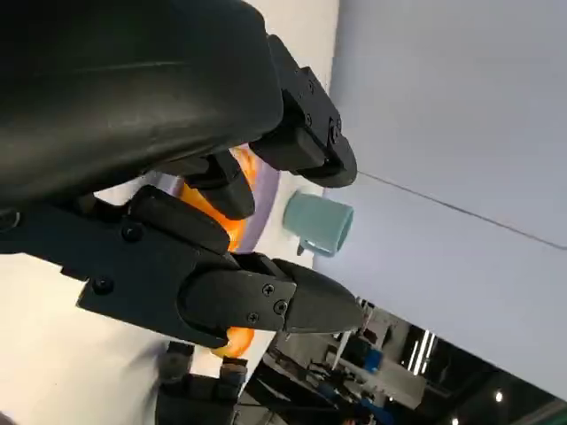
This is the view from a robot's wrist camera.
Depth-wise, of pixel [534, 288] and pixel [322, 266], the nearer is pixel [534, 288].
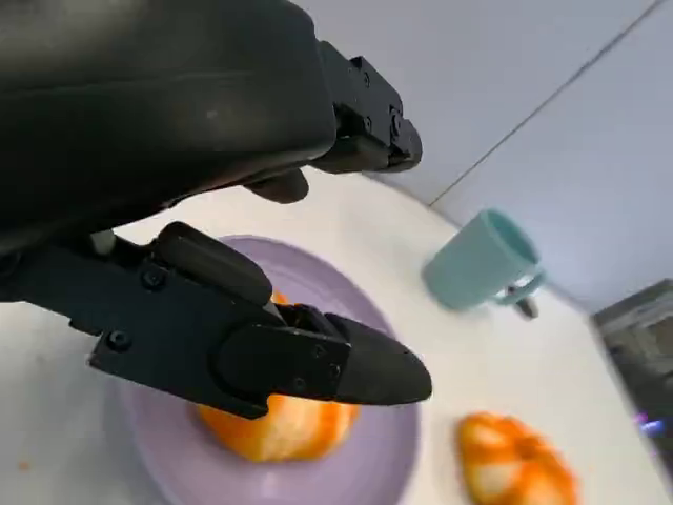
Depth-wise, of pixel [374, 181] and pixel [331, 24], the nearer is pixel [331, 24].
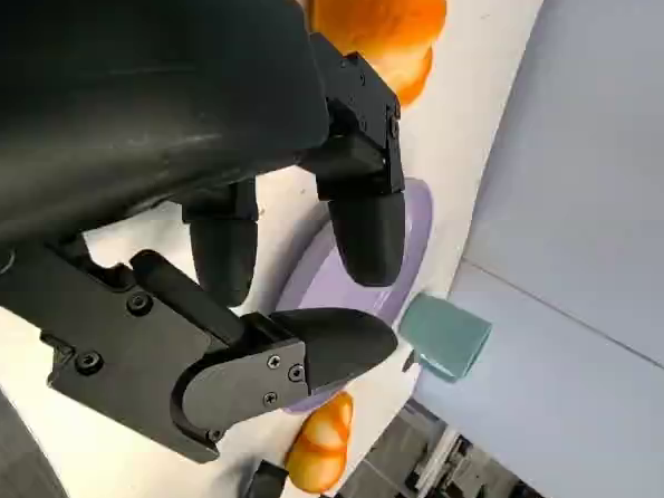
Depth-wise, of pixel [356, 209] and pixel [142, 449], the nearer is pixel [356, 209].
